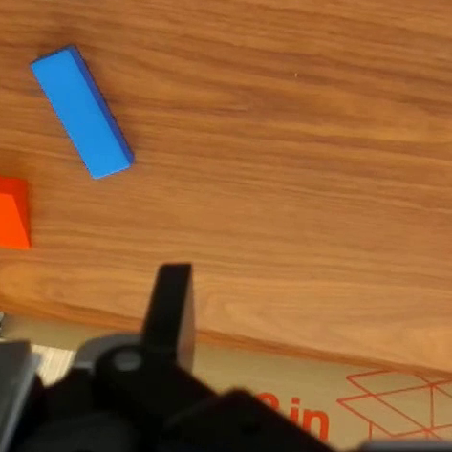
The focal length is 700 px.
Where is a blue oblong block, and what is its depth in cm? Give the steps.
Location: (62, 75)
Edge pixels: (51, 54), (113, 172)
Apparent size = √((113 − 51)² + (172 − 54)²) = 133 px
Real size ≈ 8.9 cm
Distance = focal length × real size ÷ apparent size = 700 × 8.9 ÷ 133 = 46.8 cm
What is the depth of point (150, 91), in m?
0.476
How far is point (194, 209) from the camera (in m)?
0.518
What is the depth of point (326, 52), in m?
0.451
